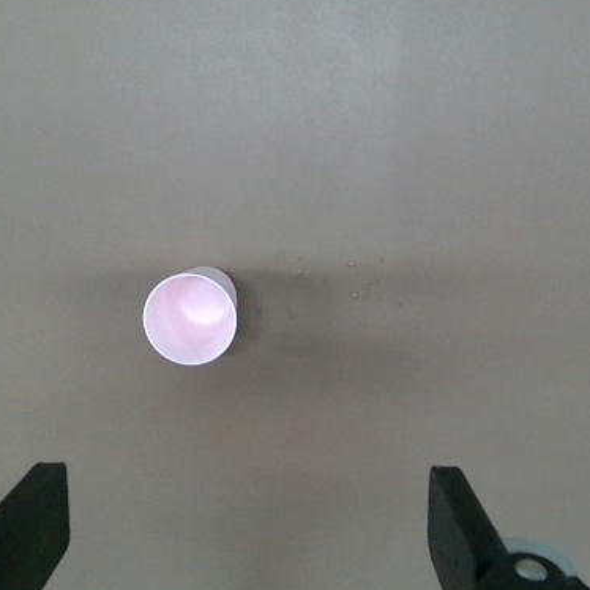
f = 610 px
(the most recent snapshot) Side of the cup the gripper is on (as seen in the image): right
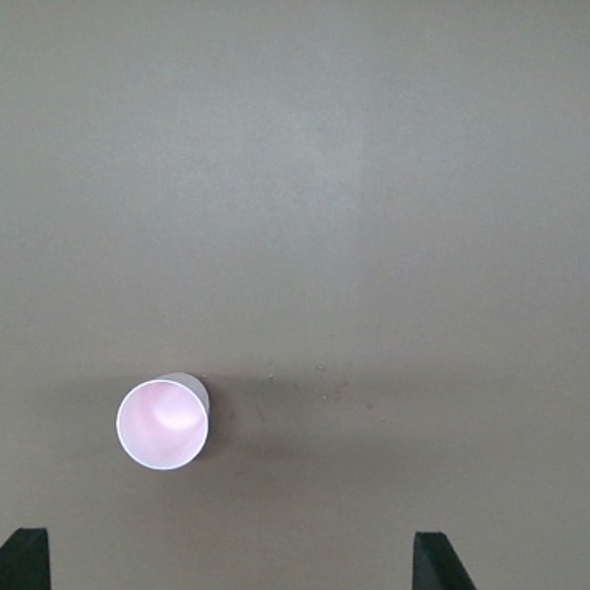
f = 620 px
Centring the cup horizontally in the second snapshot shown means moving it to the right.
